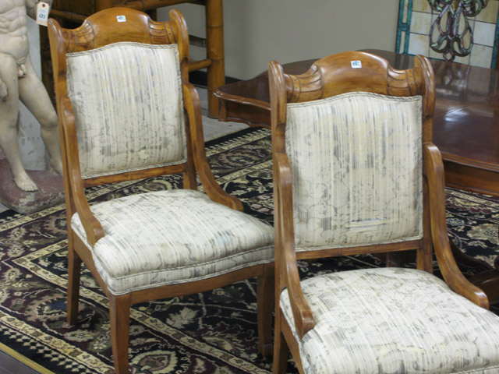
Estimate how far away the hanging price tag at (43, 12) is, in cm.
343.0
